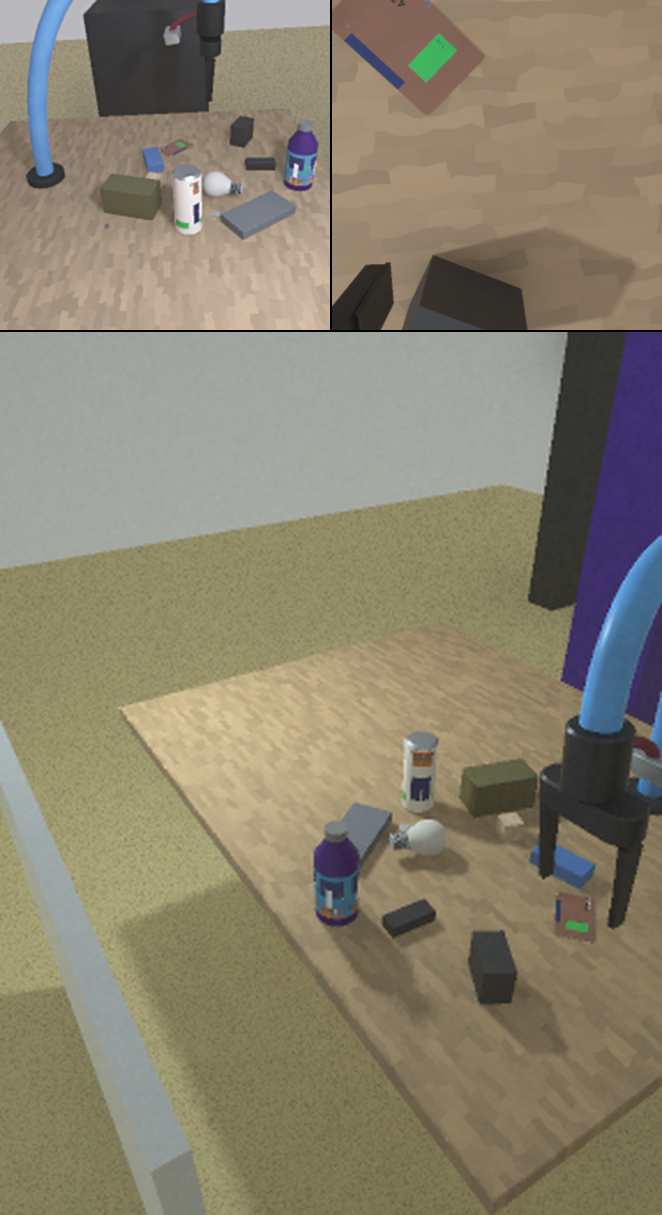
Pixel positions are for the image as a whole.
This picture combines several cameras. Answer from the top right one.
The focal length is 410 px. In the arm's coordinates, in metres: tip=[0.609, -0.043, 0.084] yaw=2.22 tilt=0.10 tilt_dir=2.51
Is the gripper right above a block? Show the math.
Block: at (464, 302)
Going straight down, the gripper lands at: (510, 172)
Error right in the image ≈ -0.030 m
Error up in the image ≈ -0.066 m
Image right, in the arm's axes = (cos(yaw), sin(yaw)) = (cos(2.22), sin(2.22)) = (-0.605, 0.797)
Image up, in the arm's axes = (-sin(yaw), cos(yaw)) = (-0.797, -0.605)
Move = error right × image right + error up × image up = -0.030 × (-0.605, 0.797) + (-0.066) × (-0.797, -0.605) = (0.071, 0.016) m
Goal = tip + move = (0.609, -0.043) + (0.071, 0.016) = (0.680, -0.027) m
Length of the move = √(0.071² + 0.016²) = 0.073 m
Lined up (within 0.02 m)? 0.073 ≥ 0.02, so no
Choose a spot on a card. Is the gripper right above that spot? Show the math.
Card: at (404, 37)
Going straight down, the gripper lands at: (510, 172)
Error right in the image ≈ -0.064 m
Error up in the image ≈ 0.091 m
Image right, in the arm's axes = (cos(yaw), sin(yaw)) = (cos(2.22), sin(2.22)) = (-0.605, 0.797)
Image up, in the arm's axes = (-sin(yaw), cos(yaw)) = (-0.797, -0.605)
Move = error right × image right + error up × image up = -0.064 × (-0.605, 0.797) + 0.091 × (-0.797, -0.605) = (-0.034, -0.106) m
Goal = tip + move = (0.609, -0.043) + (-0.034, -0.106) = (0.575, -0.149) m
Length of the move = √((-0.034)² + (-0.106)²) = 0.111 m
Lined up (within 0.02 m)? 0.111 ≥ 0.02, so no
